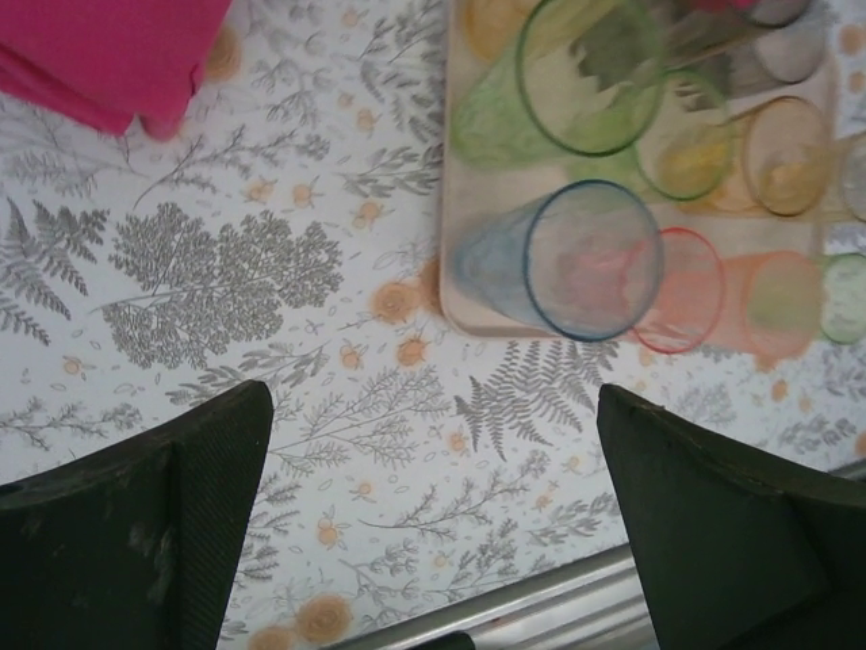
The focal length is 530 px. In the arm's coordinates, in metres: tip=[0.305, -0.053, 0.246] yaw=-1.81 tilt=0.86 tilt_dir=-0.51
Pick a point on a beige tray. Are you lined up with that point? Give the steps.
Beige tray: at (476, 195)
Where the gripper would land if lowered vertically: (334, 334)
Gap right in the picture ~ 0.105 m
Gap up in the picture ~ 0.102 m
Picture right, in the arm's axes = (cos(yaw), sin(yaw)) = (cos(-1.81), sin(-1.81)) = (-0.237, -0.972)
Picture up, in the arm's axes = (-sin(yaw), cos(yaw)) = (0.972, -0.237)
Move = gap right * picture right + gap up * picture up = 0.105 * (-0.237, -0.972) + 0.102 * (0.972, -0.237) = (0.074, -0.126) m
Goal = tip + move = (0.305, -0.053) + (0.074, -0.126) = (0.379, -0.179) m
Distance to move = sqrt(0.074**2 + (-0.126)**2) = 0.146 m
Lined up (within 0.02 m)? 0.146 >= 0.02, so no
